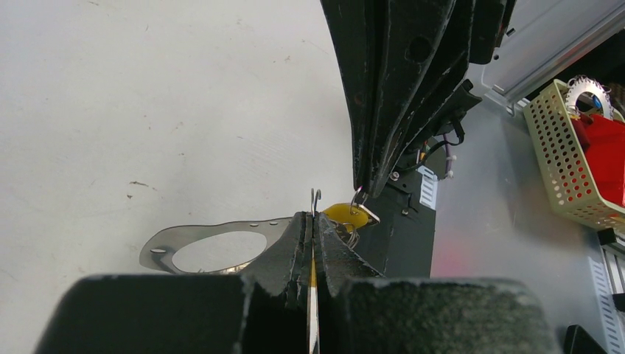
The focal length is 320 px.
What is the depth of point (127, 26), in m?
0.41
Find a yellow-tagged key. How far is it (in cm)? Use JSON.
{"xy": [343, 214], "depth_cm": 17.5}
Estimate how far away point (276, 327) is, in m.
0.05
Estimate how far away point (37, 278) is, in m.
0.26
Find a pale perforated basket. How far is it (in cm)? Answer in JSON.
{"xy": [578, 203], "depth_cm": 55.6}
